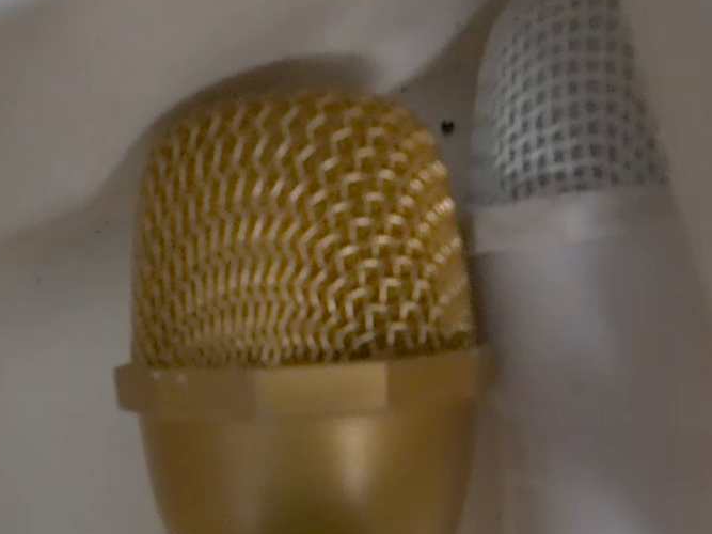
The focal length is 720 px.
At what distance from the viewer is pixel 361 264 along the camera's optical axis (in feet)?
0.268

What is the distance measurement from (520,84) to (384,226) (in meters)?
0.024

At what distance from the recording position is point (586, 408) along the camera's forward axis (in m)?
0.086

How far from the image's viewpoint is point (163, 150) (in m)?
0.089

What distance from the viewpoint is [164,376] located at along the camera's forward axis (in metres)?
0.078

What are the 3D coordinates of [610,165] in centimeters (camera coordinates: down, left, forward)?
(-1.0, -2.7, 8.4)

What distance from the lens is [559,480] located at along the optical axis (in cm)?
8.8

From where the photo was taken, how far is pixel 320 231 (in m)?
0.082

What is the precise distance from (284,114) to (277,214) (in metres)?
0.011

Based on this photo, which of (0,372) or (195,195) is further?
(0,372)

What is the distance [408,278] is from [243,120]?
2.5cm

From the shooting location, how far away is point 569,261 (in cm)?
8.5

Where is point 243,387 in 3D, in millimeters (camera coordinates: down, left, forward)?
(12, 12, 75)

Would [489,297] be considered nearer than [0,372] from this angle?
Yes

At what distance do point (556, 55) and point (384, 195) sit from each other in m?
0.025

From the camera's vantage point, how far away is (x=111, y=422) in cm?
12.6
